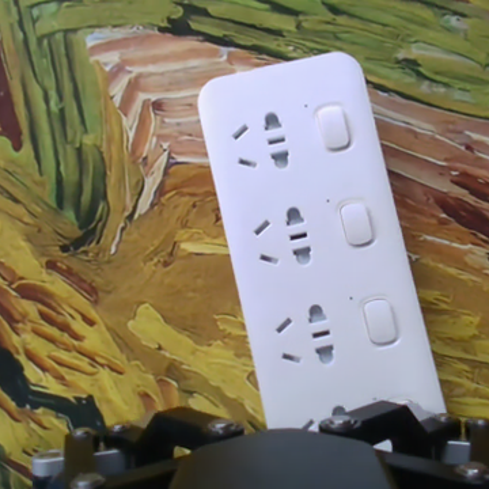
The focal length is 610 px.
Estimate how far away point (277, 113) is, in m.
0.256
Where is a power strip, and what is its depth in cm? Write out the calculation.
Pixel: (315, 245)
Edges: (233, 267), (401, 229)
Span in the image = √((401 - 233)² + (267 - 229)²) = 172 px
Real span ≈ 7.1 cm
Depth = focal length × real span / span in the image = 610 × 7.1 / 172 = 25.2 cm
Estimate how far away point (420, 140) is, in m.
0.288
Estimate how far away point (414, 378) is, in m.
0.248
